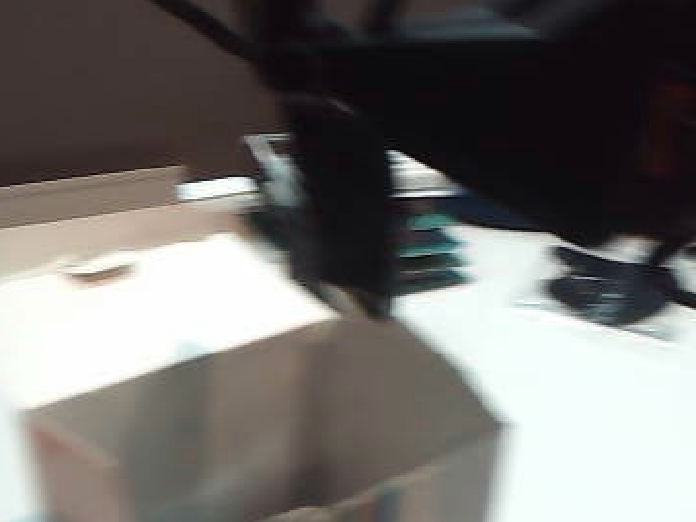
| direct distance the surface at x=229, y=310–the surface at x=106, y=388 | 61 millimeters. |
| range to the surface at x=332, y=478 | 350 millimeters. |
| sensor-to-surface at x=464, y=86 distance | 207 millimeters. |
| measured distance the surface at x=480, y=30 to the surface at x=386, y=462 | 168 millimeters. |
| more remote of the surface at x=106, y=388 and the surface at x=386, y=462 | The surface at x=386, y=462. |
